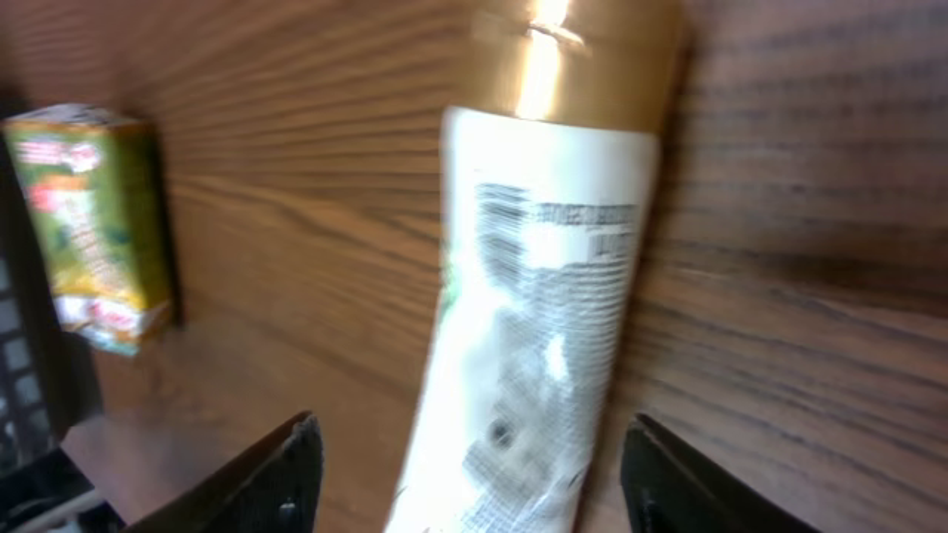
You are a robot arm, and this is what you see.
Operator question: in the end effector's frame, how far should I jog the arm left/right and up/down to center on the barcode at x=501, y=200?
0.7 cm to the right, 4.2 cm up

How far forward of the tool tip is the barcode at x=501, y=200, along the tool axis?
2.4 cm

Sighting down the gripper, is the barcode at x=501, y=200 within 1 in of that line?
no

